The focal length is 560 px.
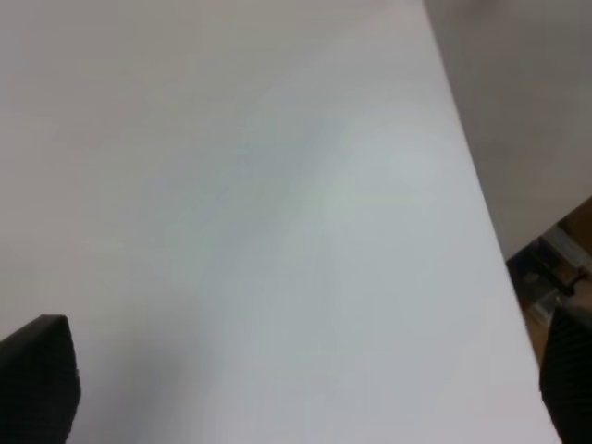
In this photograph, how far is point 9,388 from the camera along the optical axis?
9.3cm

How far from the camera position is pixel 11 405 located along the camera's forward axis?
0.307 feet

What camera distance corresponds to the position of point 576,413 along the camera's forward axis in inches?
4.34

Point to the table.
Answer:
[277, 231]

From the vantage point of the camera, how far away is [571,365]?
112mm

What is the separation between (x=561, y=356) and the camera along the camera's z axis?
11.5 centimetres

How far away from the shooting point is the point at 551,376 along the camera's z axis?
119 mm

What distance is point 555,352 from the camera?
117mm

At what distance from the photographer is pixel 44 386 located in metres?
0.10
